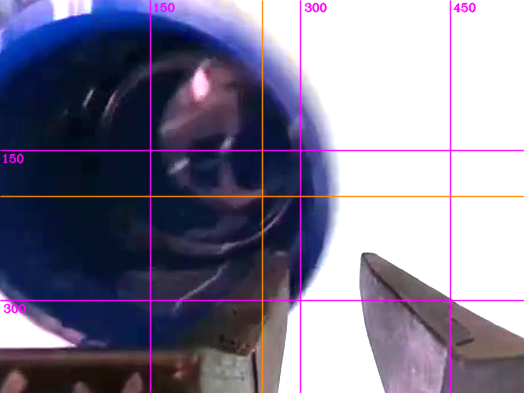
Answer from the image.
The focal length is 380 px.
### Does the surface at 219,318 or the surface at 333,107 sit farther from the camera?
surface at 333,107

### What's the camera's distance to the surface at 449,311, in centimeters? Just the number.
6.7

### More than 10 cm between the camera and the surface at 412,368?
no

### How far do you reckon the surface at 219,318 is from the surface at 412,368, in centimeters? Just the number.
3.7

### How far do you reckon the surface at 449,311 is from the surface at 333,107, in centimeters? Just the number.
12.2

